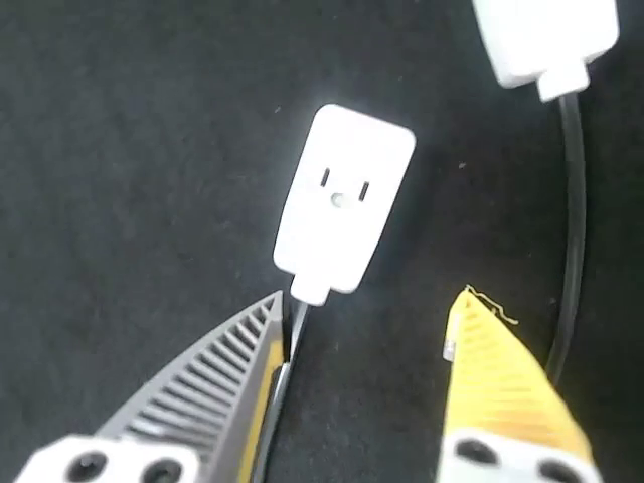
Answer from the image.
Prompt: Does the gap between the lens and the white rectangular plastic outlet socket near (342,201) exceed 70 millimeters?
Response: Yes.

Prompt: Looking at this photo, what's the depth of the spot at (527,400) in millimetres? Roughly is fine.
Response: 88 millimeters.

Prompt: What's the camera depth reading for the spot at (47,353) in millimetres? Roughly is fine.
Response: 179 millimeters.

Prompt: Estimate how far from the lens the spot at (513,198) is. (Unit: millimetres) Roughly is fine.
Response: 143 millimeters.

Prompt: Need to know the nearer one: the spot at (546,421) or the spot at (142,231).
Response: The spot at (546,421).

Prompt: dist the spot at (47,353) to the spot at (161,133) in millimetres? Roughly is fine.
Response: 98 millimeters.

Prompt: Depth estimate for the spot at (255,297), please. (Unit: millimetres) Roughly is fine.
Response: 160 millimeters.

